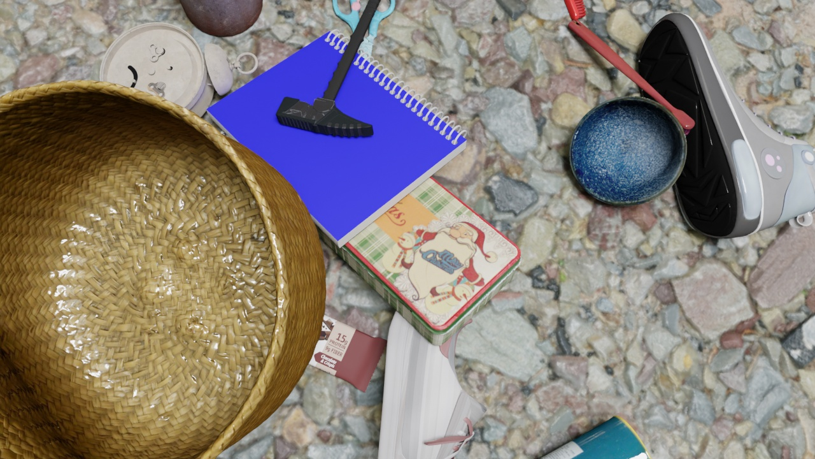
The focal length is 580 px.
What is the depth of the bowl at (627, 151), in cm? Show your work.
Opposite edges: (569, 151), (686, 151)
True size across the view ≈ 12.6 cm
Size in pixels = 686 - 569 = 117 px
Depth = focal length · true size / size in pixels = 580 · 12.6 / 117 = 62.5 cm
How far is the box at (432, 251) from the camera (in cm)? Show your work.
Opposite edges: (322, 230), (441, 344)
True size across the view ≈ 15.7 cm
Size in pixels = √((441 - 322)² + (344 - 230)²) = 165 px
Depth = focal length · true size / size in pixels = 580 · 15.7 / 165 = 55.2 cm
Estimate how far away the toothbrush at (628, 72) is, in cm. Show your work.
Opposite edges: (571, 20), (692, 129)
True size across the view ≈ 17.8 cm
Size in pixels = √((692 - 571)² + (129 - 20)²) = 163 px
Depth = focal length · true size / size in pixels = 580 · 17.8 / 163 = 63.3 cm
